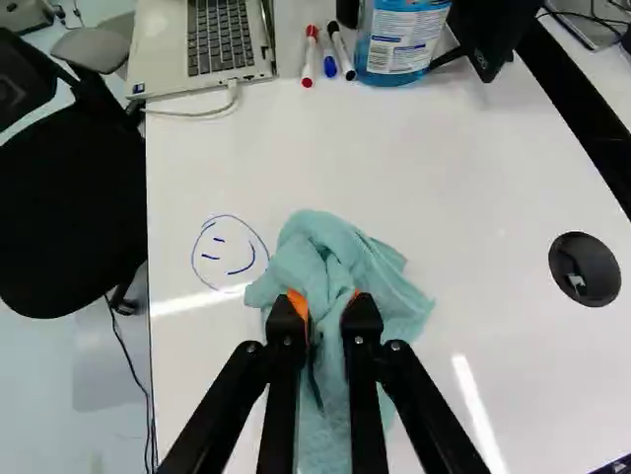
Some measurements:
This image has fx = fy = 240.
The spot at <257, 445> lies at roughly 21 centimetres from the camera.
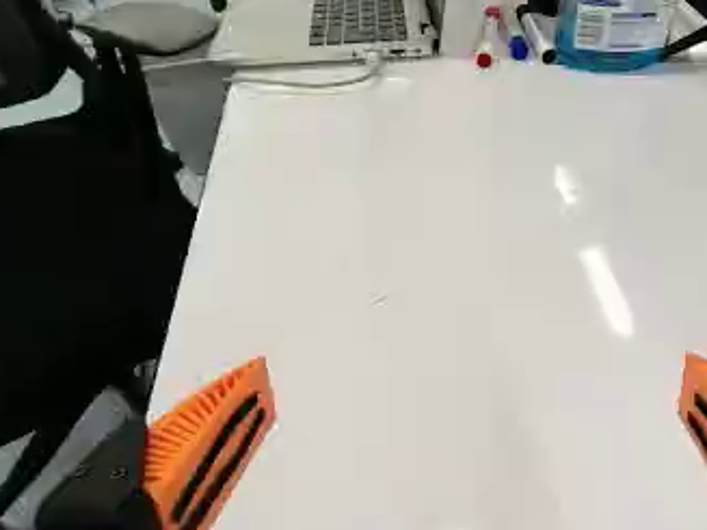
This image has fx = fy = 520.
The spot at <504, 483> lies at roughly 22 centimetres from the camera.
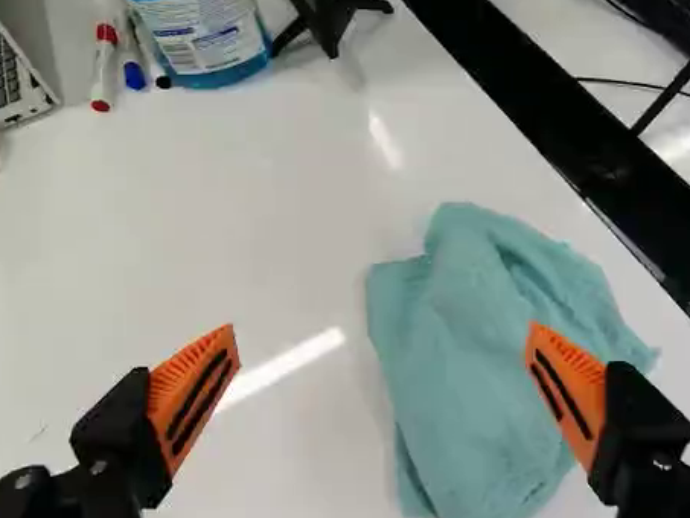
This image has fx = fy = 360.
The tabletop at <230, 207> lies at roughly 34 centimetres from the camera.
